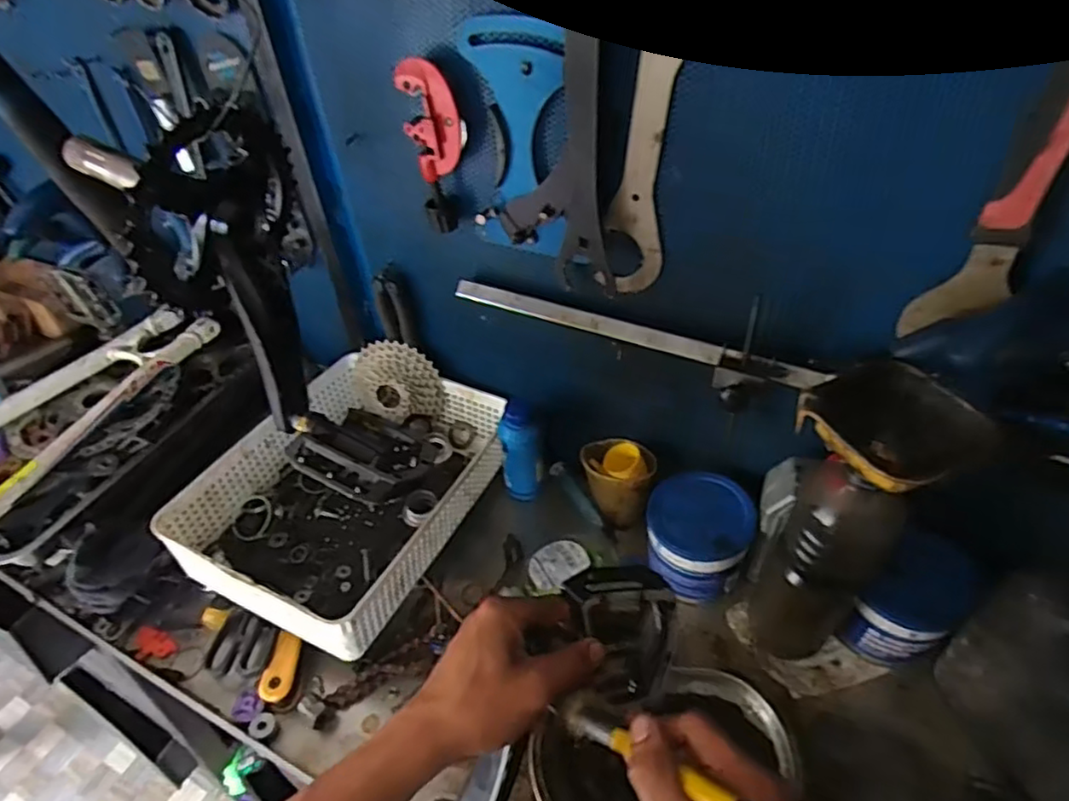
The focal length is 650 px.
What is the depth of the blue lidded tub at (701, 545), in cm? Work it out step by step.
Edges: (701, 471), (701, 603)
Physical span parallel to the image plane: about 13.7 cm
Span in pixels = 603 - 471 = 132 px
Depth = focal length * physical span / span in pixels = 650 * 13.7 / 132 = 67.5 cm
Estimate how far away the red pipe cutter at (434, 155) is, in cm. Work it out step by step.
Edges: (407, 57), (456, 228)
Physical span parallel to the image plane: about 16.2 cm
Span in pixels = sqrt((456 - 407)^2 + (228 - 57)^2) = 178 px
Depth = focal length * physical span / span in pixels = 650 * 16.2 / 178 = 59.2 cm
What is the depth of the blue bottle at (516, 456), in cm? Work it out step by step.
Edges: (516, 400), (523, 501)
Physical span parallel to the image plane: about 11.8 cm
Span in pixels = sqrt((523 - 516)^2 + (501 - 400)^2) = 101 px
Depth = focal length * physical span / span in pixels = 650 * 11.8 / 101 = 75.9 cm
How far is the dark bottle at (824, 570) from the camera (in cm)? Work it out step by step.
Edges: (857, 474), (767, 653)
Physical span parallel to the image plane: about 17.3 cm
Span in pixels = sqrt((857 - 767)^2 + (653 - 474)^2) = 200 px
Depth = focal length * physical span / span in pixels = 650 * 17.3 / 200 = 56.2 cm
